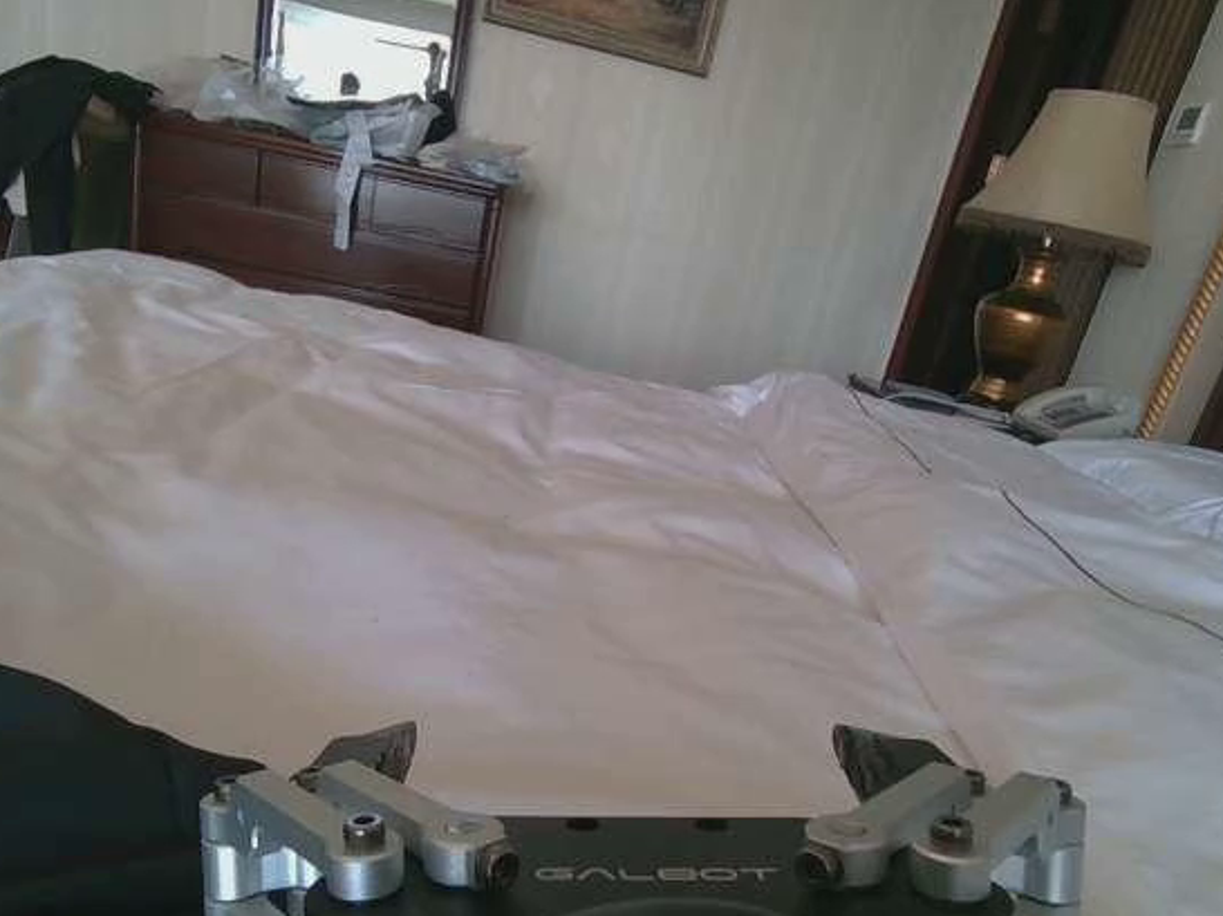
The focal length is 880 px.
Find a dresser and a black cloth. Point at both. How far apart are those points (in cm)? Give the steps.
Dresser: pixel (238, 202), depth ≈ 278.2 cm
Black cloth: pixel (14, 131), depth ≈ 237.7 cm
Offset across the image ≈ 45.8 cm
Depth offset = 278.2 − 237.7 = 40.5 cm
Distance = √(offset across the image² + depth offset²) = √(45.8² + 40.5²) = 61.1 cm
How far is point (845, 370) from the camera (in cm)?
351.9
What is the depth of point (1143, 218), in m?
1.964
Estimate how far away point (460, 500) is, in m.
0.694
